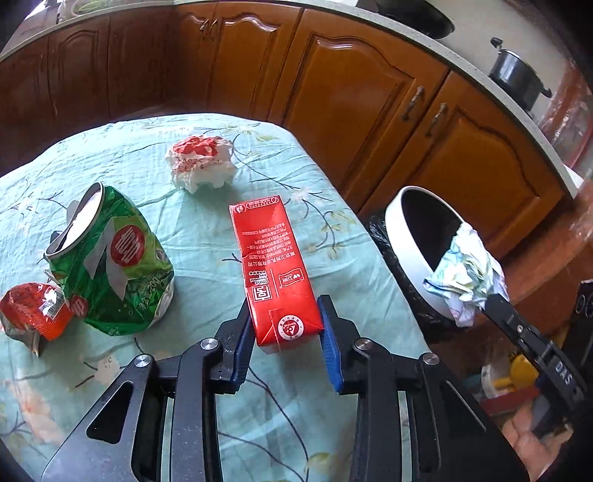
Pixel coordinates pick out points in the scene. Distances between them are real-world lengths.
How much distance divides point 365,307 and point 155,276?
165 mm

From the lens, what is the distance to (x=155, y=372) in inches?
2.42

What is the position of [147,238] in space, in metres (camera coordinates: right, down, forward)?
(-0.085, -0.003, 0.124)

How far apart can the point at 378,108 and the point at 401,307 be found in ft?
1.759

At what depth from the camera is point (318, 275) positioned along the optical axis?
18.9 centimetres

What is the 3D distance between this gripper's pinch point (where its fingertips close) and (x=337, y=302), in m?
0.066

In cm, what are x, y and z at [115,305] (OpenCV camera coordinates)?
(-9.8, 3.5, 10.2)

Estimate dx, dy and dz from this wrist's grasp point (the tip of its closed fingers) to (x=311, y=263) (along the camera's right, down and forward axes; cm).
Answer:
(2.3, -1.8, 6.4)

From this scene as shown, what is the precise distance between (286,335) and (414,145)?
1.971 ft

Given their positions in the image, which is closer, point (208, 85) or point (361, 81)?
point (361, 81)

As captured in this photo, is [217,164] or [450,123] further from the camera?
[450,123]

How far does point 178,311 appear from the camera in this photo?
0.140 meters

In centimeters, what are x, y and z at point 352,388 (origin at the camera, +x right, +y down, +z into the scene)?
(2.2, 4.8, 6.3)

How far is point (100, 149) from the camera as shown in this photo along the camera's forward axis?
203 millimetres

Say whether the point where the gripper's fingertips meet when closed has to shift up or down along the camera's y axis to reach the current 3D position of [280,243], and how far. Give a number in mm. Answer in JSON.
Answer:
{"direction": "up", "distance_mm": 35}

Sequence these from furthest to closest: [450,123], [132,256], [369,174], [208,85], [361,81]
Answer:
[208,85], [369,174], [361,81], [450,123], [132,256]

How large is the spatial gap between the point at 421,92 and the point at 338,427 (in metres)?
0.631

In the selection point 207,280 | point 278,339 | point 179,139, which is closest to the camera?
point 278,339

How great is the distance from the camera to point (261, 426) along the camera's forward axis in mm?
109

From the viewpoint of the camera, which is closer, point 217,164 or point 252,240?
point 252,240

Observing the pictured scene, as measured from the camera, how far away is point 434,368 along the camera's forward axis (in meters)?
0.056

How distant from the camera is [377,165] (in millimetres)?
595

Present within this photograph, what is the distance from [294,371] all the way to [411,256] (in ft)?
0.523

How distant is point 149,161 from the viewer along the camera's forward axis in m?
0.214

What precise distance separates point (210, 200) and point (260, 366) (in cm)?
15.0

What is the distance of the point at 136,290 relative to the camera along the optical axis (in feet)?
0.386

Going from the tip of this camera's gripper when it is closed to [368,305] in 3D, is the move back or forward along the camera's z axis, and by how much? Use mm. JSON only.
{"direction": "forward", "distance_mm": 54}
